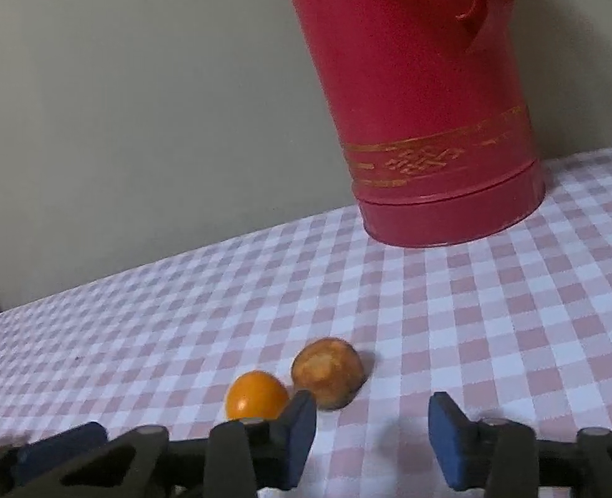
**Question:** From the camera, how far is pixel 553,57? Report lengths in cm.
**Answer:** 36 centimetres

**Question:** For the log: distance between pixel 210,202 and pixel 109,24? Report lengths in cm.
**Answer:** 24 centimetres

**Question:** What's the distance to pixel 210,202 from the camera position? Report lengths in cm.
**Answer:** 51 centimetres

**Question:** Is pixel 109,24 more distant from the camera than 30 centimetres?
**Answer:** Yes

